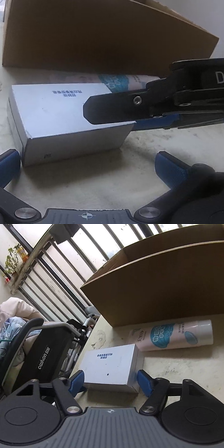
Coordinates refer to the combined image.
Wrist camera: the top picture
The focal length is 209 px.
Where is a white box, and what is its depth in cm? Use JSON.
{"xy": [59, 114], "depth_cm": 14.3}
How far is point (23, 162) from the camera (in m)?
0.135
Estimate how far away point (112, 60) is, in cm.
26.5
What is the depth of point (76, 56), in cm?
24.5
